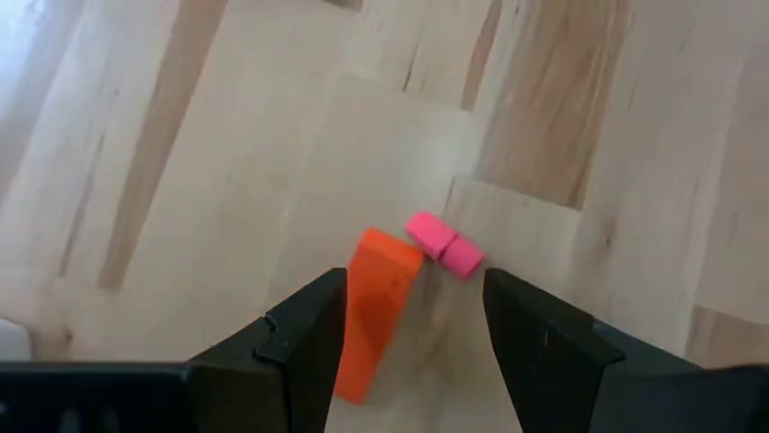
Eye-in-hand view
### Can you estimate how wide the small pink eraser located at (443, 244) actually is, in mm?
14 millimeters.

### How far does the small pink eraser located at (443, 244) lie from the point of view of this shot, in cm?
11.6 centimeters.

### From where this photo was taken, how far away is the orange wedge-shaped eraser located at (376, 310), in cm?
11.6 centimeters.

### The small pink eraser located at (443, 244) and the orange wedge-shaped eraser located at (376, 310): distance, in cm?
2.8 centimeters.

